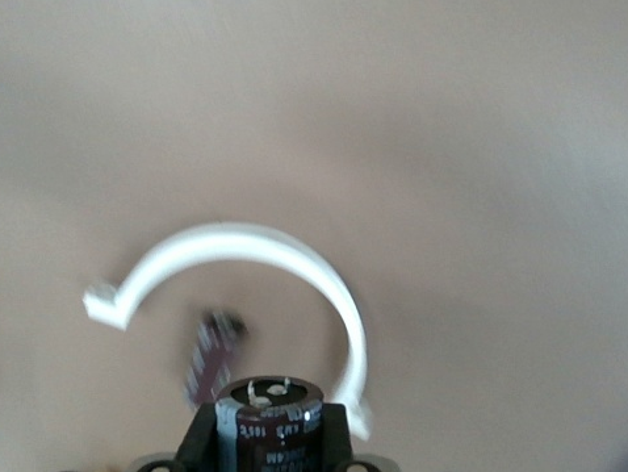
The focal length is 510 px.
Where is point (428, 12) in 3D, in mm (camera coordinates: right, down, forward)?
(61, -119, 276)

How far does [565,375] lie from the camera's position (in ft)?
1.14

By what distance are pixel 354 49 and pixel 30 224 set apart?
225 millimetres

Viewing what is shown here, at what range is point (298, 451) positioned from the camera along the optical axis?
129 mm

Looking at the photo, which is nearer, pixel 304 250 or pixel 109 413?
pixel 304 250

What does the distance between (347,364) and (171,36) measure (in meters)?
0.23

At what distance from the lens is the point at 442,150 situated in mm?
299

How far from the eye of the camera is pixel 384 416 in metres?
0.36

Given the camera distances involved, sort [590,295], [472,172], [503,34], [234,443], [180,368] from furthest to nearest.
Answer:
[180,368] → [590,295] → [472,172] → [503,34] → [234,443]

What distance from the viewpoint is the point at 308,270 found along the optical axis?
0.30m

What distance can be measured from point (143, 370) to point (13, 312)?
0.313 feet

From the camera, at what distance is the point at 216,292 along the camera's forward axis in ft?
1.08

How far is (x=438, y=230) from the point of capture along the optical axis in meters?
0.31

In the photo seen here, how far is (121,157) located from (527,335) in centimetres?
28.2

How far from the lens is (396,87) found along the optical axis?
0.29 metres

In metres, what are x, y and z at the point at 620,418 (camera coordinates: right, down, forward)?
(0.217, 0.129, 0.357)

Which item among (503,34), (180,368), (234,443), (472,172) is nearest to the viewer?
(234,443)

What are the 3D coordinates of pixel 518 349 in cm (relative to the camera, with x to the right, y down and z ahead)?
(13.7, 7.6, 34.0)

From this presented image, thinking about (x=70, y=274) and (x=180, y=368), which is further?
(x=180, y=368)

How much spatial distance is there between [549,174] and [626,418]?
0.631ft

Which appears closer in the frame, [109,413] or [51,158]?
[51,158]

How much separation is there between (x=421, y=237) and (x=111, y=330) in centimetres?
21.5

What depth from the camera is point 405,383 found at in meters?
0.35
